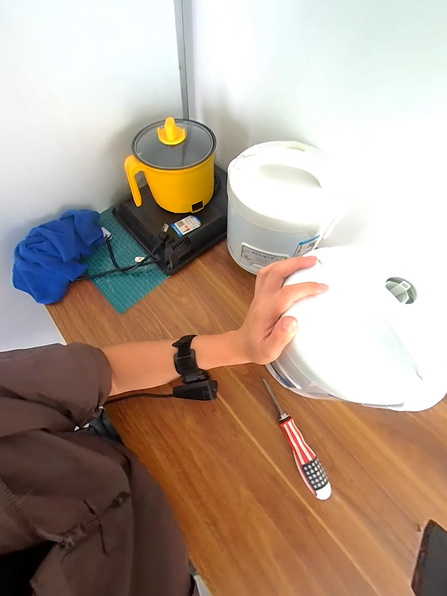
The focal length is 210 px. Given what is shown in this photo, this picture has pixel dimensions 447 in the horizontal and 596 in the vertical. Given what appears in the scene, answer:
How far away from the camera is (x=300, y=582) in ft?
0.970

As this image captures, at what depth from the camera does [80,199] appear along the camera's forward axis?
0.738 m

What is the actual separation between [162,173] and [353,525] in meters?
0.700

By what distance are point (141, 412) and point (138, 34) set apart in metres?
0.586

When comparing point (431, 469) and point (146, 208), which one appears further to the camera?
point (146, 208)

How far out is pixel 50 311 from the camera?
0.472 metres

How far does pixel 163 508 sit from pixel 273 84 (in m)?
1.048

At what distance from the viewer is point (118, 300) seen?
0.482m

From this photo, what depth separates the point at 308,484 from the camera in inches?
12.53

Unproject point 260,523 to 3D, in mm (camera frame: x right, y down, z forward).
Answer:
(57, 352, 320)

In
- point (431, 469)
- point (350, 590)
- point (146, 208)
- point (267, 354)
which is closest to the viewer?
point (267, 354)

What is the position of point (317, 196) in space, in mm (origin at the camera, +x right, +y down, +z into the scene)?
(163, -176, 358)

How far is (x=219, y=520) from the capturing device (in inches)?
12.72

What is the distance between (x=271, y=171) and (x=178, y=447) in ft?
1.656

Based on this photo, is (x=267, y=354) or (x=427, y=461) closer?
(x=267, y=354)

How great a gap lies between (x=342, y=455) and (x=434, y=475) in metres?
0.154

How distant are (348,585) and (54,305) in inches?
28.27

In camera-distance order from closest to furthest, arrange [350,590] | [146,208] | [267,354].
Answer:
[267,354]
[350,590]
[146,208]

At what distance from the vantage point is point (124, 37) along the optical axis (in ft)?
0.920

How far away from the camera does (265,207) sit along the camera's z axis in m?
0.400

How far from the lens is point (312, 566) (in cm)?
30.2

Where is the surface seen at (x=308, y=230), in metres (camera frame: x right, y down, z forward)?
(0.142, -0.113, 0.342)

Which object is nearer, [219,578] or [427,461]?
[219,578]
